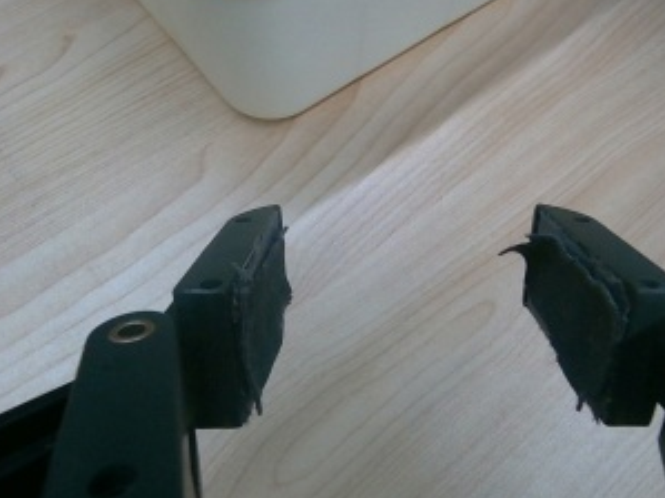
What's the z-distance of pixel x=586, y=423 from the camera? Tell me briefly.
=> Somewhere near 16.9 cm.
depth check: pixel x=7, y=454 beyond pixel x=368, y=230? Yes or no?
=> No
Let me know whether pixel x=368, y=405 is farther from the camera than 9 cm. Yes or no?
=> Yes
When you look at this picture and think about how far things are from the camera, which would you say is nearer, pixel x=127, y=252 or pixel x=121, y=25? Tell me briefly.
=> Pixel x=127, y=252.
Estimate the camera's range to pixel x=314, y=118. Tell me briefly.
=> Its depth is about 22.4 cm.
